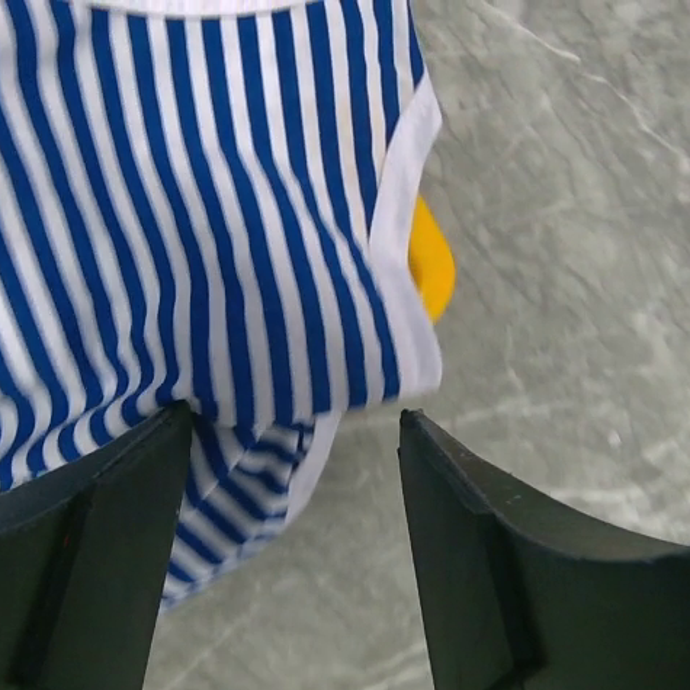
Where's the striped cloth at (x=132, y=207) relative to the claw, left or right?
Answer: left
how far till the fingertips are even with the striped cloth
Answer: 4 cm
